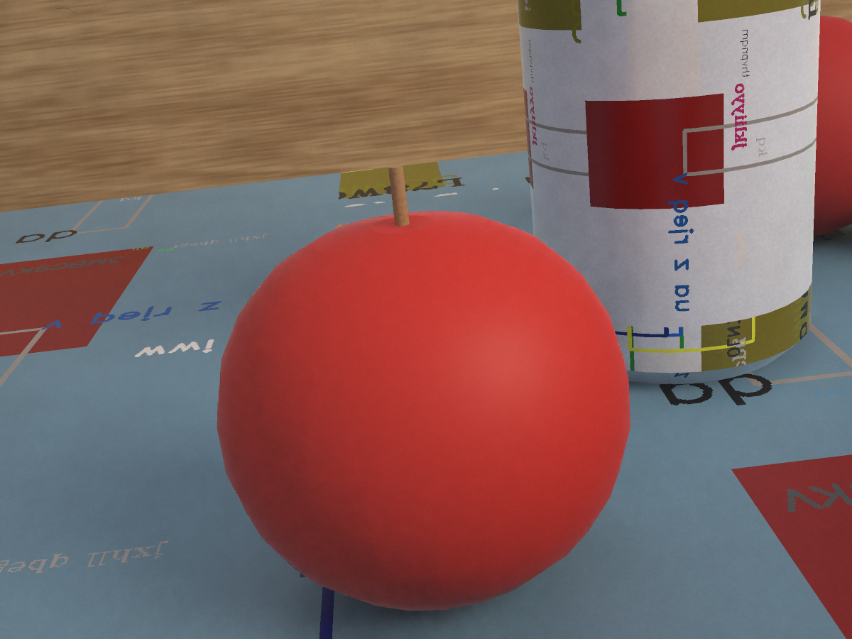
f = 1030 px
Query: For point column 387, row 425 and point column 541, row 59, whose distance to the camera is larger? Use a full sentence.
Result: Of the two, point column 387, row 425 and point column 541, row 59, the farther is point column 541, row 59.
Query: For point column 334, row 442 and point column 740, row 347, whose distance to the camera is larger? Use a full sentence.
Result: Of the two, point column 334, row 442 and point column 740, row 347, the farther is point column 740, row 347.
Query: What distance separates point column 552, row 351 from the camera? Measure in millimeters. Use a full sentence.
Result: Along the camera's viewing axis, point column 552, row 351 is 160 millimetres out.
Query: what depth is point column 376, row 344 at
Measure in millimeters. Use a full sentence.
Result: From the viewpoint of this photo, point column 376, row 344 is 155 millimetres away.
